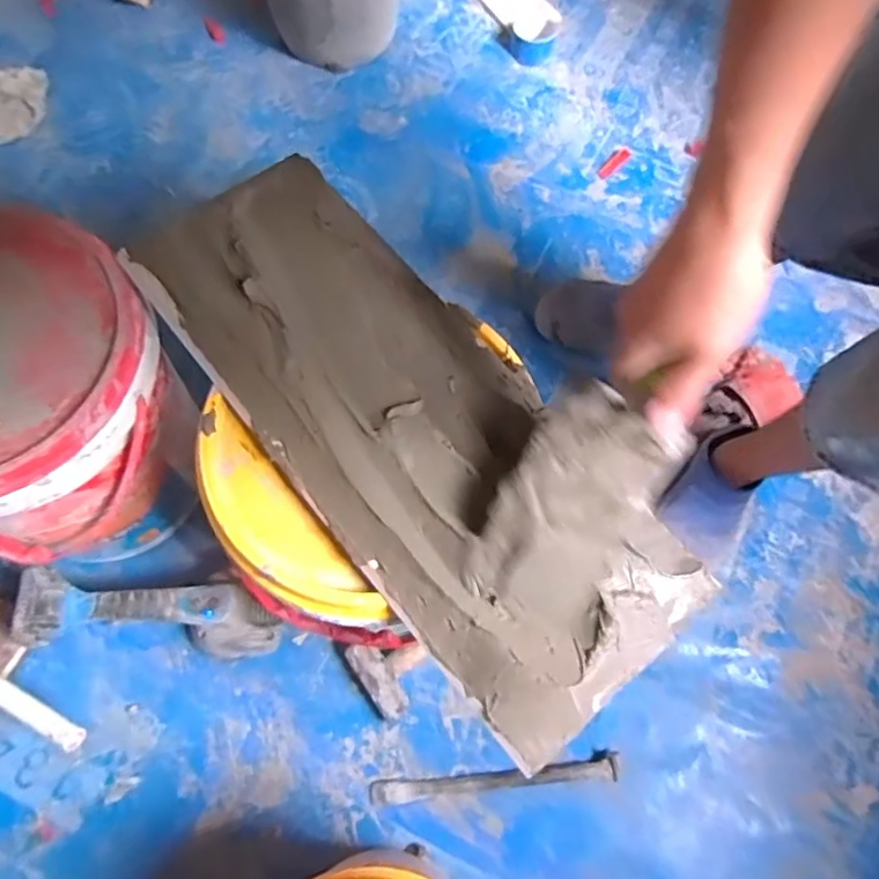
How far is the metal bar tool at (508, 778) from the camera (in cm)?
79.3
